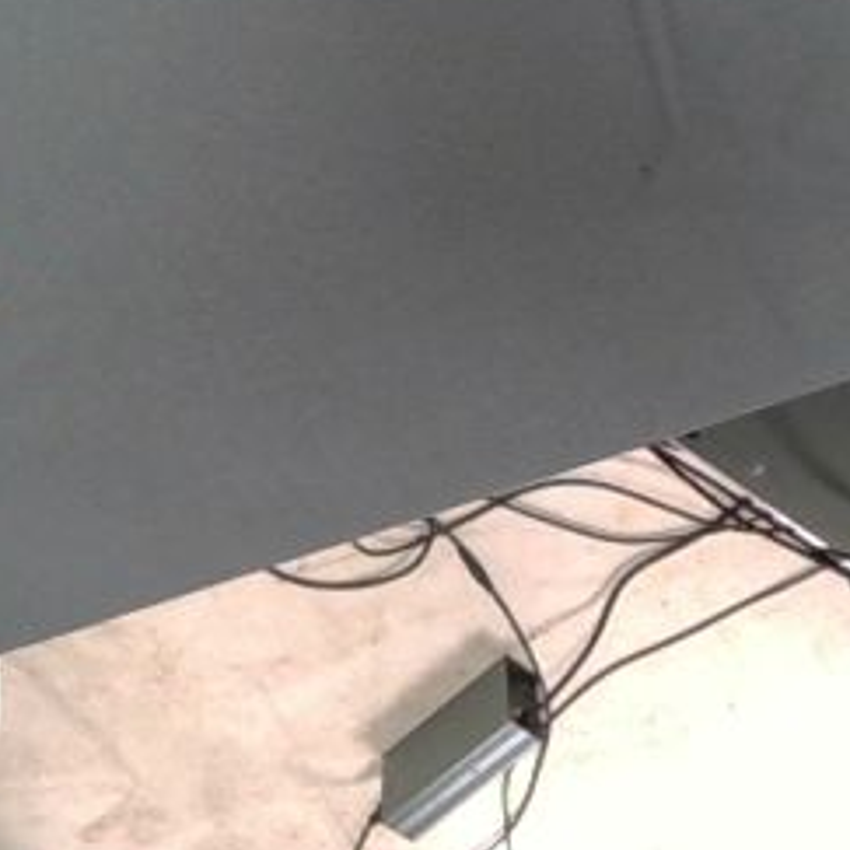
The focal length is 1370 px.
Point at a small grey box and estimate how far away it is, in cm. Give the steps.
Pixel: (459, 750)
Edges: (378, 816), (541, 684)
Size in the image = √((541 - 378)² + (816 - 684)²) = 210 px
Actual size ≈ 24.5 cm
Depth = focal length × actual size / size in the image = 1370 × 24.5 / 210 = 159.8 cm
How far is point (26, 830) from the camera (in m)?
1.642
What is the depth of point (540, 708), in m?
1.524
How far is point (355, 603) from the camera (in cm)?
149.4
